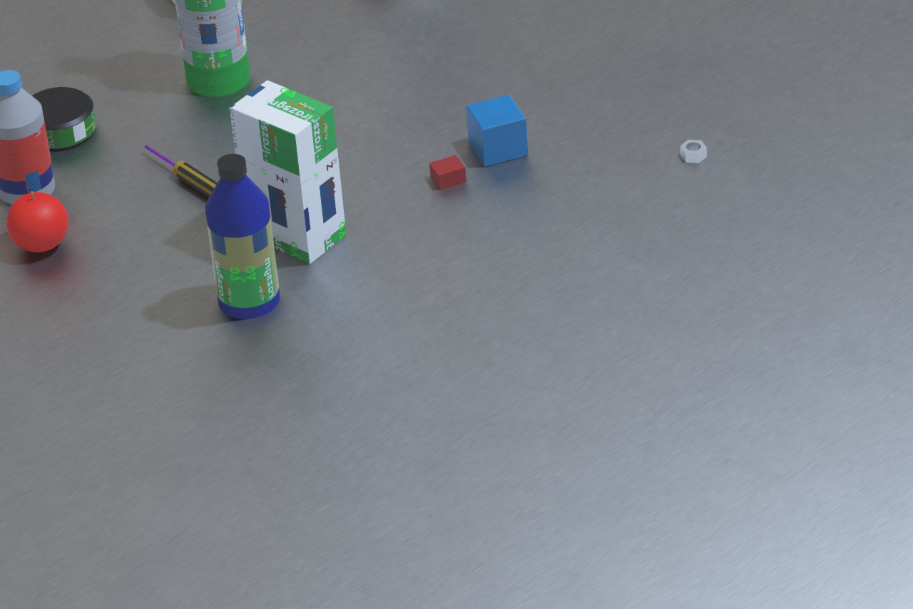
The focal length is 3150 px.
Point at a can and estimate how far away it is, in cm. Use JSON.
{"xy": [66, 116], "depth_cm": 361.8}
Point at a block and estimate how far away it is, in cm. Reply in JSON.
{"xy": [448, 172], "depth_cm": 351.3}
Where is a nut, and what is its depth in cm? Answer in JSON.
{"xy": [693, 151], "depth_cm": 352.7}
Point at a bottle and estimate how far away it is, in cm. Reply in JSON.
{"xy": [22, 142], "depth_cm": 349.5}
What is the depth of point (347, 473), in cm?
315.5
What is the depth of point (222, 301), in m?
3.362
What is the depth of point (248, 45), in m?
3.775
